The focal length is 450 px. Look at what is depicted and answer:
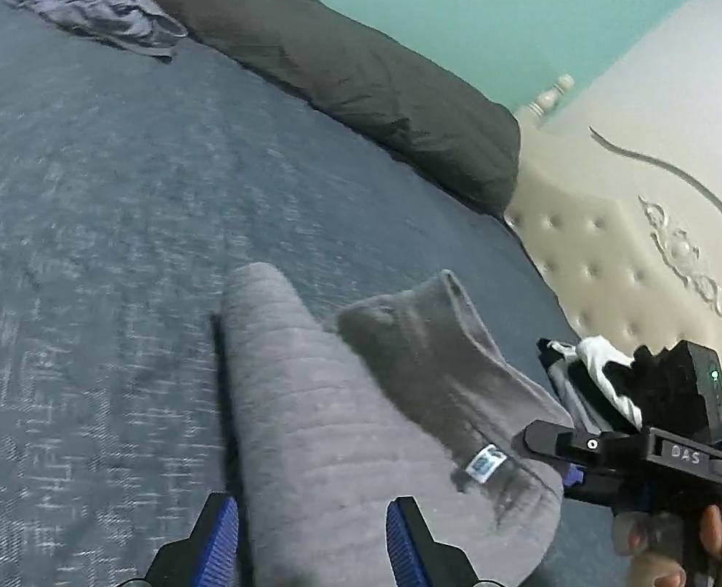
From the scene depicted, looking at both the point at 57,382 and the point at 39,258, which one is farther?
the point at 39,258

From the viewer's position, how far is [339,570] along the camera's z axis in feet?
0.519

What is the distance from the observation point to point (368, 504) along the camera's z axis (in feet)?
0.615

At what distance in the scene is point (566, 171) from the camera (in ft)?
4.000

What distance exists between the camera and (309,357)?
22.9 cm

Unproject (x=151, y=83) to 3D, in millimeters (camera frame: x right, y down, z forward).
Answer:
(-240, -270, 463)

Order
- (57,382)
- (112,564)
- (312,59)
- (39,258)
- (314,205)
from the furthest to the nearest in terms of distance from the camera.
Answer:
(312,59) → (314,205) → (39,258) → (57,382) → (112,564)

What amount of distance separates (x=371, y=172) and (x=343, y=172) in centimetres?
12.8

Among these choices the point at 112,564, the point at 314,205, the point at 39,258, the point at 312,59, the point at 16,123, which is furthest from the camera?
the point at 312,59

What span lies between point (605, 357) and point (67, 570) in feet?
2.537

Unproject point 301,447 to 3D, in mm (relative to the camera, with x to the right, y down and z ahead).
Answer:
(-27, 69, 194)

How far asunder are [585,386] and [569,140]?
88.5 centimetres

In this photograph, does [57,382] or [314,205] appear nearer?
[57,382]

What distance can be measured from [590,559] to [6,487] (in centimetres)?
57.3

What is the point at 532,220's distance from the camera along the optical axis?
1253 millimetres

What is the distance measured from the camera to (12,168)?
226 millimetres

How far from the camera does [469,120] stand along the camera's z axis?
3.435ft

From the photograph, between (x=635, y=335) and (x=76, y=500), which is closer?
(x=76, y=500)

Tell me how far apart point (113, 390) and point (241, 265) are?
0.524 ft

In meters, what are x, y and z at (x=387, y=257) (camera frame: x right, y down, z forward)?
(0.034, -0.046, 0.574)

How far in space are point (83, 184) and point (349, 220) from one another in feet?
1.143

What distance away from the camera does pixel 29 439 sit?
0.475 ft

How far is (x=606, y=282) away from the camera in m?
1.047
